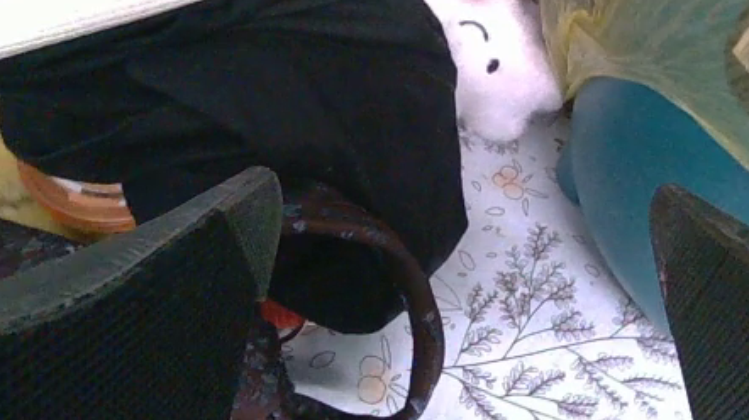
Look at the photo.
Because of the small white plush at (497,53), which side of the frame is the safe lane, left or right? -> left
If someone denied that the curved brown strap at (422,324) is farther from the camera than the small white plush at (497,53), would they be wrong or right? -> right
Suppose a sound pulse were emitted from the camera. Which would it hit sooner, the curved brown strap at (422,324) or the small white plush at (497,53)? -> the curved brown strap
